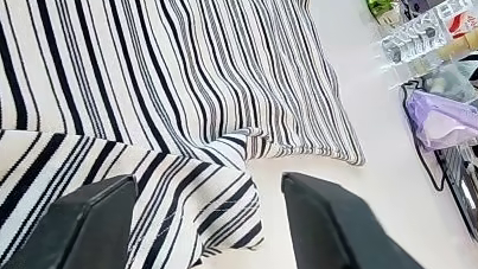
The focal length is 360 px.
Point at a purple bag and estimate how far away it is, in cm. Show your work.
Pixel: (446, 122)
Edges: (412, 123), (475, 109)
Span in the image = √((475 − 412)² + (123 − 109)²) = 65 px
True span ≈ 11.6 cm
Depth = focal length × true span ÷ span in the image = 360 × 11.6 ÷ 65 = 64.2 cm
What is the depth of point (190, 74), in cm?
19.5
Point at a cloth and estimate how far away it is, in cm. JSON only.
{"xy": [58, 24], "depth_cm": 14.2}
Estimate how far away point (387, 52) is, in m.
0.690
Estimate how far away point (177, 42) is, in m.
0.194
